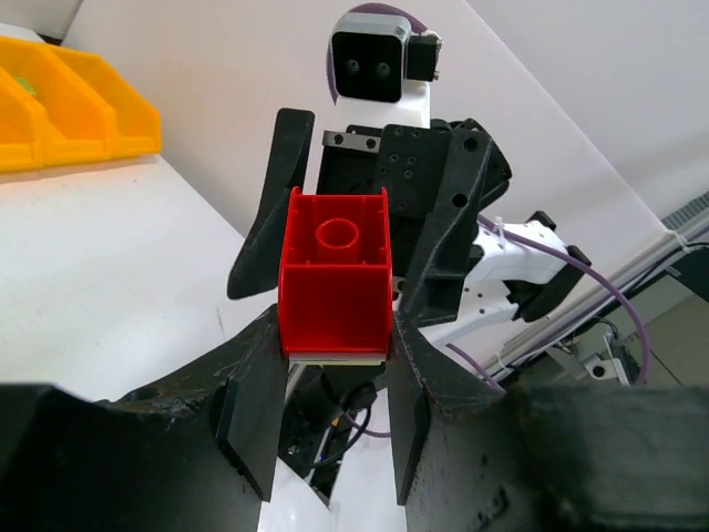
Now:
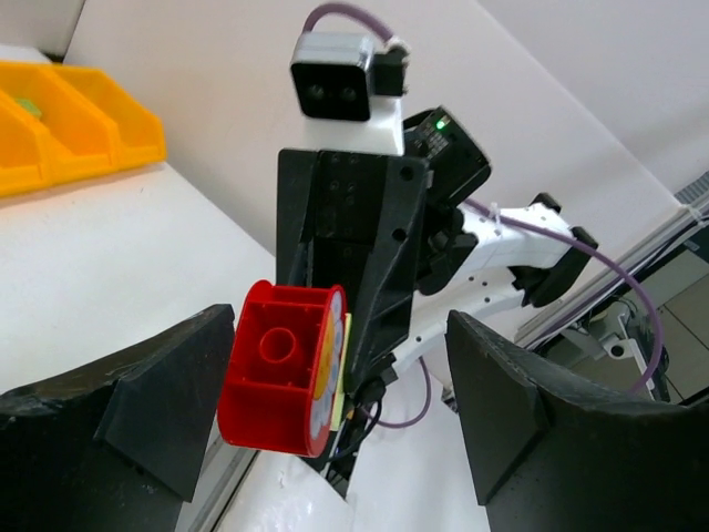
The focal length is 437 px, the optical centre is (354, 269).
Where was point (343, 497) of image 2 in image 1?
[327, 505]
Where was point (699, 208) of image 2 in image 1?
[684, 235]
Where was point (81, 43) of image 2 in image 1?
[79, 30]
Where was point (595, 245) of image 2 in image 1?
[588, 263]
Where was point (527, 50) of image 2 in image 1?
[529, 71]
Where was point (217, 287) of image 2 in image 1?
[207, 284]
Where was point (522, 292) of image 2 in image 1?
[516, 305]
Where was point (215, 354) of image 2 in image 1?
on the gripper
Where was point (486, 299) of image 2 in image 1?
[481, 311]
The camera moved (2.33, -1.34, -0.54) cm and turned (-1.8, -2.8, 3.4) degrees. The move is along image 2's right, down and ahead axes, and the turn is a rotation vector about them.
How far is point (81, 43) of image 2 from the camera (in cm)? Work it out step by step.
Same point in image 1: (79, 30)
Lens distortion: small
With the camera's turn undone = (79, 30) rotated by (1.8, 2.8, -3.4) degrees = (90, 35)
Parallax in x = 90 - 81 = 9 px, too small to triangulate
Estimated depth ~ 83.6 cm
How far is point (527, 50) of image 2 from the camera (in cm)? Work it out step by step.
Same point in image 1: (529, 71)
Lens distortion: small
With the camera's turn undone = (529, 71) rotated by (1.8, 2.8, -3.4) degrees = (544, 39)
Parallax in x = 544 - 527 = 17 px
Pixels from centre = 544 - 354 = 190 px
Depth = (focal length * move right - pixels from centre * move ahead) / parallax = (437 * 2.33 - 190 * (-0.54)) / 17 = (1018.21 - (-102.6)) / 17 = 1120.81 / 17 = 65.9 cm
